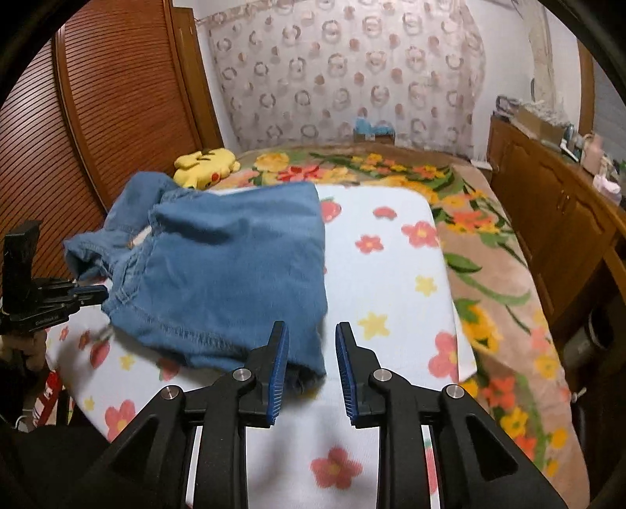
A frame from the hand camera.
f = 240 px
- Work out how much farther the yellow plush toy at (x=205, y=162) lies from the camera than the floral blanket at (x=490, y=255) does. Use millimeters.
- 488 millimeters
- Does the surface at (x=388, y=127) sit beyond the 2800 millimeters mark from the camera? (yes/no)
- no
- Please verify whether the lens is less than 700 millimeters from the surface at (x=484, y=295). (yes/no)
- yes
